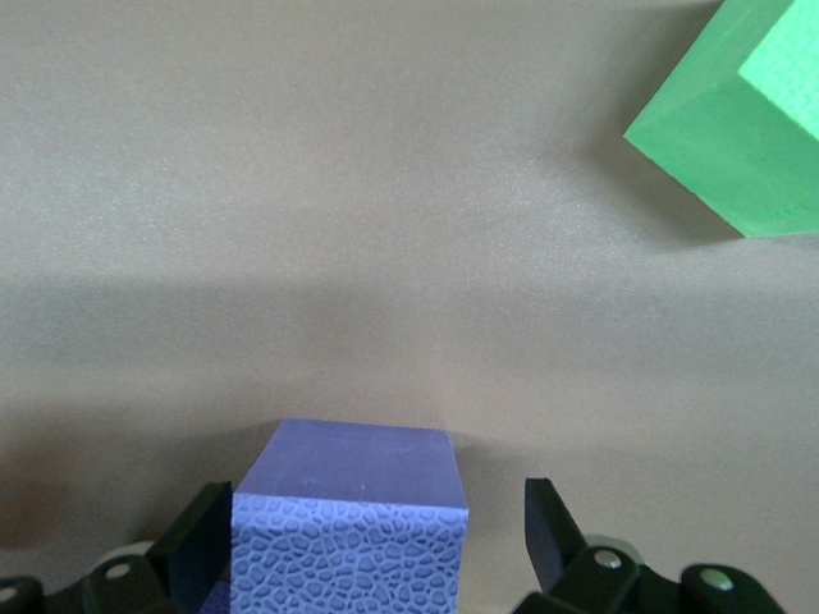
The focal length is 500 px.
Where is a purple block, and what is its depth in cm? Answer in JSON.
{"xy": [351, 512], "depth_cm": 11.9}
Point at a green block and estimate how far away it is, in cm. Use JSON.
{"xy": [730, 124], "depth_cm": 13.3}
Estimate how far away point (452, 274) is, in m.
0.177
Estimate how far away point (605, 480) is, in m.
0.186
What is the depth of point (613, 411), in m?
0.183
